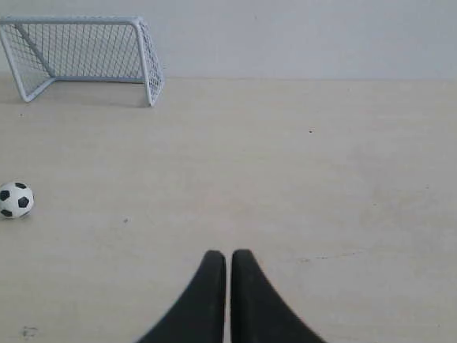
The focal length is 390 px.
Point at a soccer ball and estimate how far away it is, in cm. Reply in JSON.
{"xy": [14, 200], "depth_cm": 38.0}
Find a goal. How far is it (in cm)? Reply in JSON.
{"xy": [81, 56], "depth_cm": 64.7}
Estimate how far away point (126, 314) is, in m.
0.31
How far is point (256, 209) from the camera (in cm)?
40.1
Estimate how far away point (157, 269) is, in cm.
34.0
